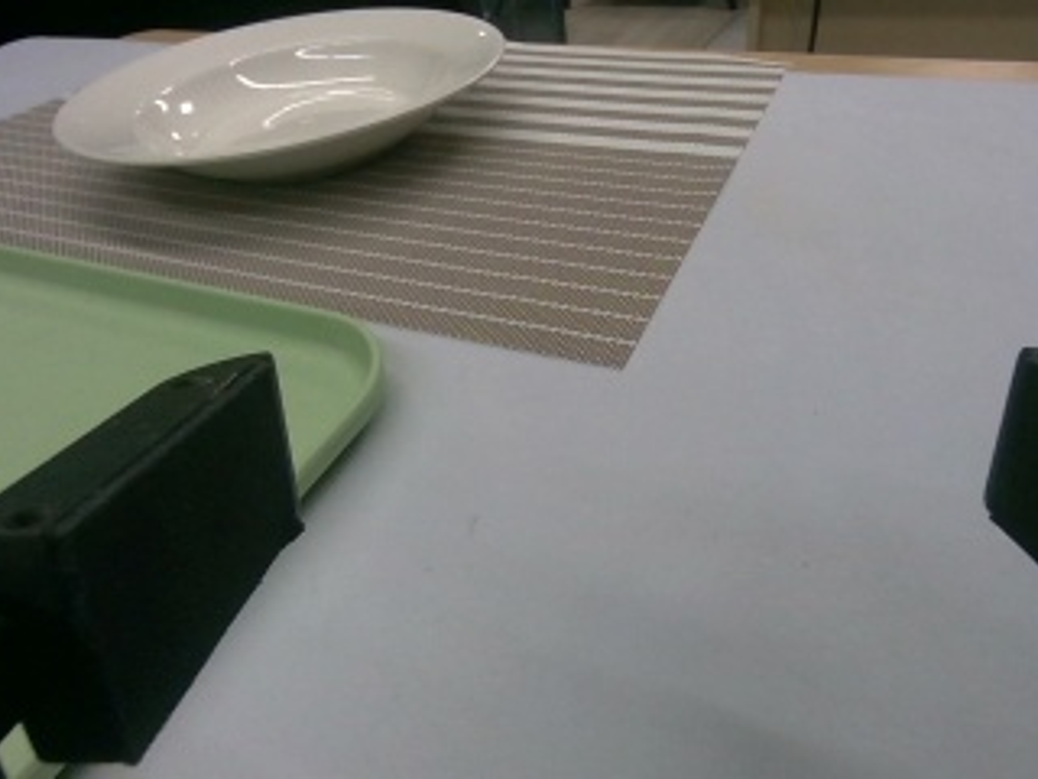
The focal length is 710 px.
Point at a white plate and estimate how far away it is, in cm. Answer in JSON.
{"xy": [277, 98], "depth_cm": 39.7}
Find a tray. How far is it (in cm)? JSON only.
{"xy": [43, 335], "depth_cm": 24.4}
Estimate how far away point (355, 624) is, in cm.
15.5
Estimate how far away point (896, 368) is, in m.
0.202
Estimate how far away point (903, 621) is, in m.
0.144
